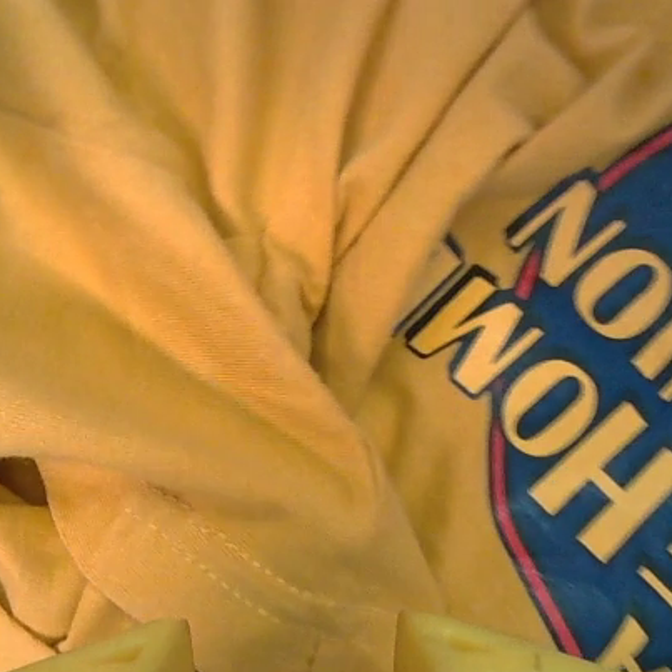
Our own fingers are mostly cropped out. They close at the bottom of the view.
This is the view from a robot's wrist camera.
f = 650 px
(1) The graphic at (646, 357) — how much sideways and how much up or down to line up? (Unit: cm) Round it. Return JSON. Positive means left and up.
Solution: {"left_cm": -8, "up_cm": 2}
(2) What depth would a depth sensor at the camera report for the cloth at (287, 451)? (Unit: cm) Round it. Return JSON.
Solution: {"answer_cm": 12}
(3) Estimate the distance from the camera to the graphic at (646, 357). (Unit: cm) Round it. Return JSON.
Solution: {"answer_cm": 14}
